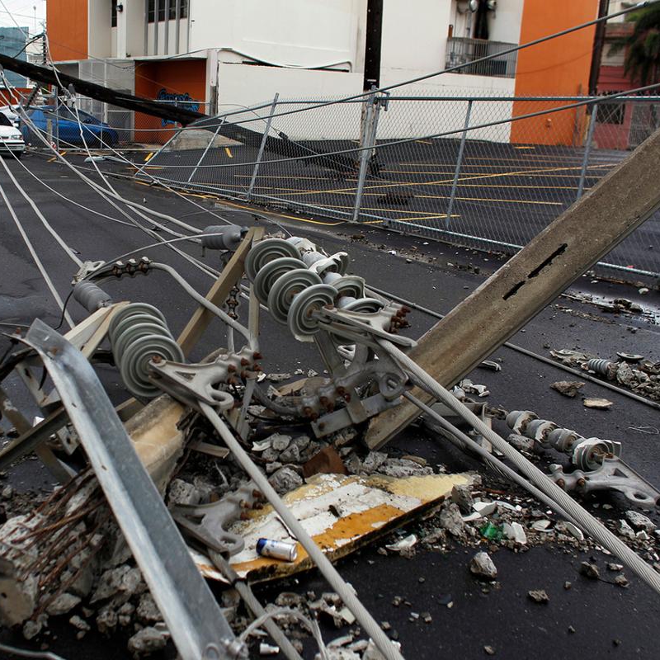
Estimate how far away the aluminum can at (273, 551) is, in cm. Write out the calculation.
Opposite edges: (255, 546), (297, 553)
Physical size ≈ 18.0 cm
Apparent size = √((297 − 255)² + (553 − 546)²) = 43 px
Focal length ≈ 780 px
Depth = focal length × physical size ÷ apparent size = 780 × 18.0 ÷ 43 = 326.5 cm
